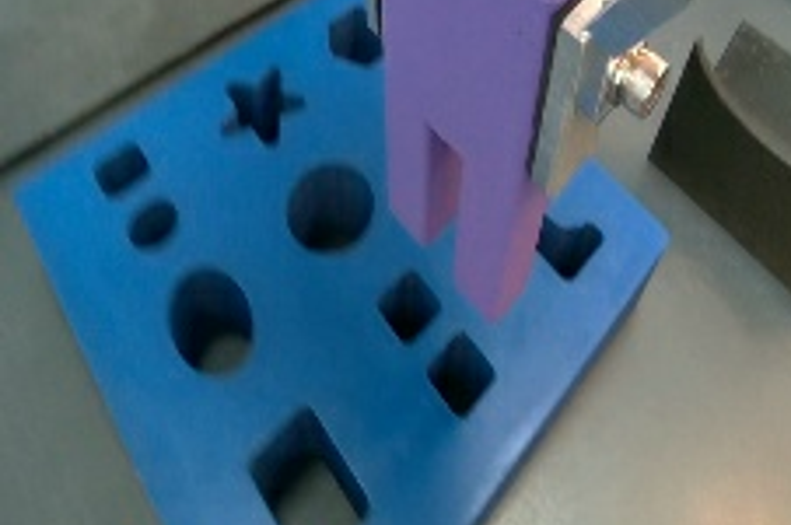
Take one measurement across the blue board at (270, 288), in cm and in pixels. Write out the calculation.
Physical size ~ 23.7 cm
Edges: (89, 144), (508, 478)
Size in the image = sqrt((508 - 89)**2 + (478 - 144)**2) = 536 px
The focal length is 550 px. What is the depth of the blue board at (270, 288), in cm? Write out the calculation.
Depth = focal length * physical size / size in the image = 550 * 23.7 / 536 = 24.3 cm
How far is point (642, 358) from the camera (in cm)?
29.6
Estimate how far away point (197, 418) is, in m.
0.22
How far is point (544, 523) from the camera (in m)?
0.25
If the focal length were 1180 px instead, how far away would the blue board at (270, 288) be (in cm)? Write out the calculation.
Depth = focal length * physical size / size in the image = 1180 * 23.7 / 536 = 52.2 cm
